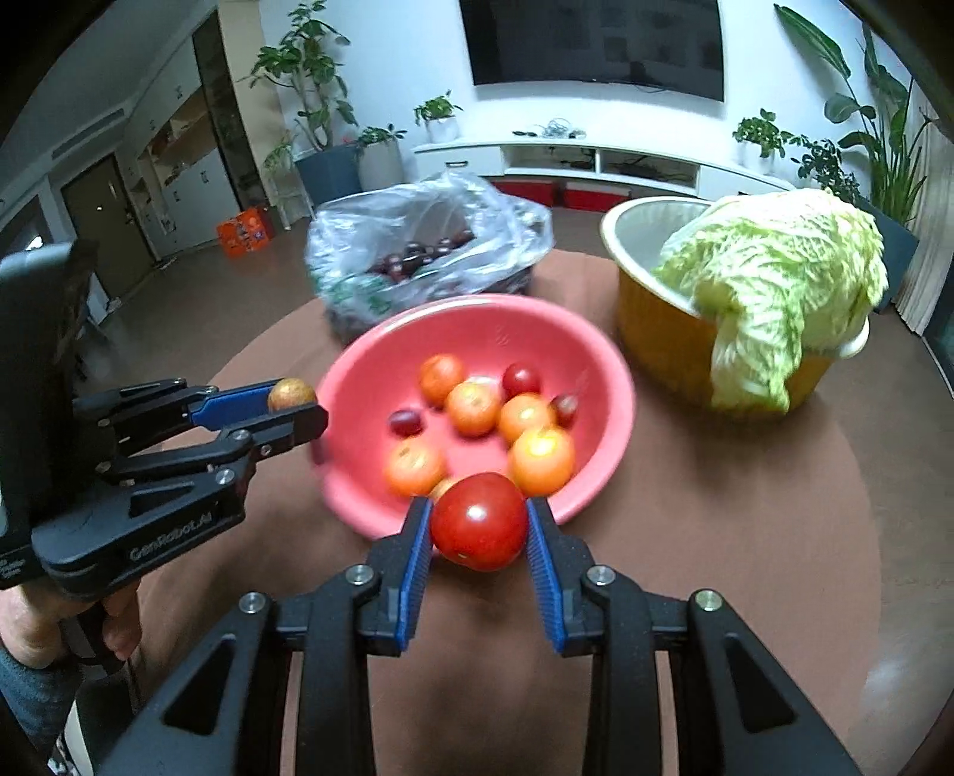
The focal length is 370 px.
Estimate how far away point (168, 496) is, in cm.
8.5
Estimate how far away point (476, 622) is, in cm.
17.7
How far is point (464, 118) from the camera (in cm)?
165.2
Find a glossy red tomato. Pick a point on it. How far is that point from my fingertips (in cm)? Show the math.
Where the fingertips would meet: pixel (481, 515), depth ≈ 12.9 cm
Glossy red tomato: pixel (478, 521), depth ≈ 10.6 cm
Ahead = object depth − fingertip depth = 10.6 − 12.9 = -2.3 cm
Right of the fingertips ≈ -0.1 cm
Down from the fingertips ≈ -0.5 cm
Total distance = √(ahead² + right² + down²) = √((-2.3)² + (-0.1)² + (-0.5)²) = 2.4 cm
